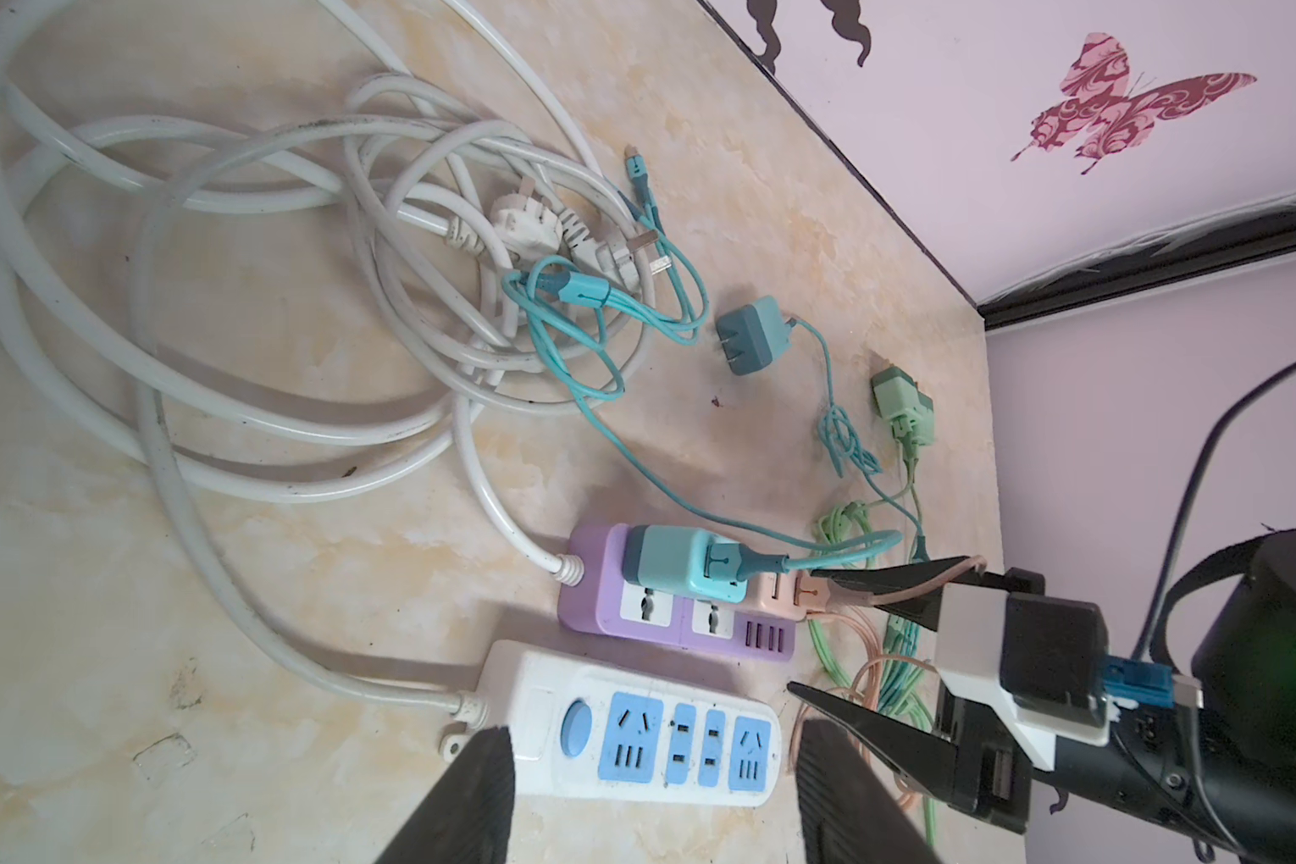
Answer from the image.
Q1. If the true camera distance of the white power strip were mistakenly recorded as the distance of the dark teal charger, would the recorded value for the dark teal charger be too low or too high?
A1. too low

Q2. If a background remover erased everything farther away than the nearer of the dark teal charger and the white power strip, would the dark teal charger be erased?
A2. yes

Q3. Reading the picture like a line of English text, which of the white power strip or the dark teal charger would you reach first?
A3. the white power strip

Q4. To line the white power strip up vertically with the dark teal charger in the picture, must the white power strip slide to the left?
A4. no

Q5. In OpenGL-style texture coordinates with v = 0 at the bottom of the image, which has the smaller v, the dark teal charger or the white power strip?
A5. the white power strip

